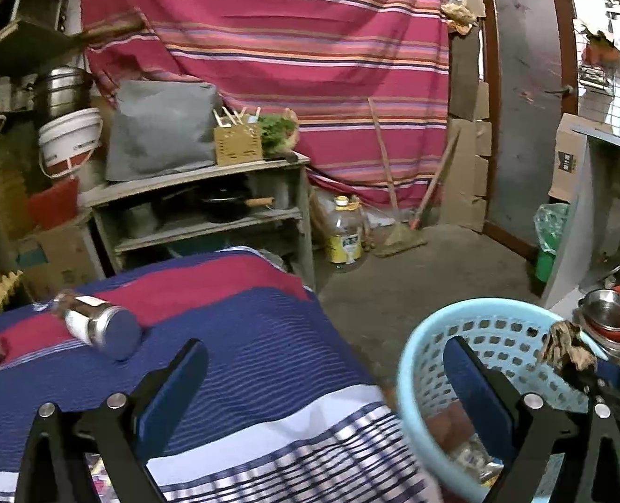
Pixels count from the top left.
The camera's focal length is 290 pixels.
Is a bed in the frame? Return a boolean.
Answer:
True
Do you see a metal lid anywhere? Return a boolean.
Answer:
True
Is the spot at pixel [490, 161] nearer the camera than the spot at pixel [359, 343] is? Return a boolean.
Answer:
False
